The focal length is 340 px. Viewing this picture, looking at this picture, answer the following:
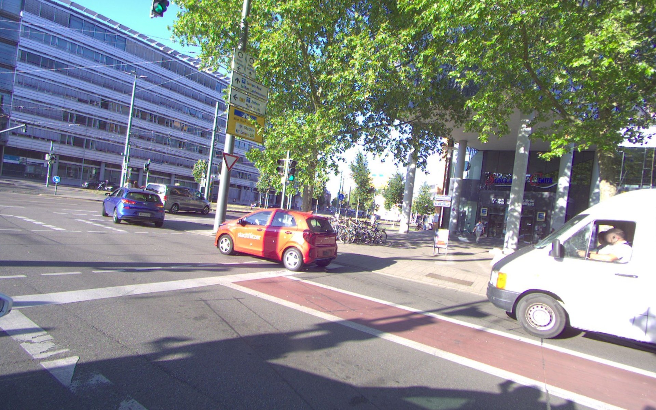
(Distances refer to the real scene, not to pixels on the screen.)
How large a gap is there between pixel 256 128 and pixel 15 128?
50544mm

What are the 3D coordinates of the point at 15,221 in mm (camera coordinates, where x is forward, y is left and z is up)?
(10710, 9978, -210)

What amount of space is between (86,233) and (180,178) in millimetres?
61057

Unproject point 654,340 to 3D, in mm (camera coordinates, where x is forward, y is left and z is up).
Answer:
(4765, -4596, -1722)

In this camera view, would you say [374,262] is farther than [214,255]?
Yes

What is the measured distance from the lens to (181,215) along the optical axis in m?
22.8

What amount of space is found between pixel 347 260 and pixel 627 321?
7335 millimetres

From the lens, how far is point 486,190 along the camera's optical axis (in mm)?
37932

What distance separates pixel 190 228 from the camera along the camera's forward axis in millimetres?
15605

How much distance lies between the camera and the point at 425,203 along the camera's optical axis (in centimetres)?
5342

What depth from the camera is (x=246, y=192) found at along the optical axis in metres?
75.3

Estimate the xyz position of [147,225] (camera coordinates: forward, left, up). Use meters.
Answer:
(14.77, 7.97, -0.48)

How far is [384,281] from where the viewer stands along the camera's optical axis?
872cm

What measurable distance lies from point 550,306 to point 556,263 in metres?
0.68

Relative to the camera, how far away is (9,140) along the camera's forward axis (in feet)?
150

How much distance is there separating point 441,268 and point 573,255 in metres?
5.99

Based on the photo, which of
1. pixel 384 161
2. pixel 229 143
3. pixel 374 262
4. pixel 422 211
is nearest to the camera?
pixel 374 262

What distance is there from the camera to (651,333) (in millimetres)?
4776

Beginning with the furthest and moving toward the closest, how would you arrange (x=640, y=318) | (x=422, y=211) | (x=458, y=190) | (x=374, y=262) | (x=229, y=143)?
1. (x=229, y=143)
2. (x=422, y=211)
3. (x=458, y=190)
4. (x=374, y=262)
5. (x=640, y=318)

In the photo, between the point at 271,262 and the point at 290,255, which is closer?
the point at 290,255

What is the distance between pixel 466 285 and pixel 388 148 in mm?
10715

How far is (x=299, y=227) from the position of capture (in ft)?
27.7

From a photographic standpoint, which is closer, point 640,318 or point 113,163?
point 640,318
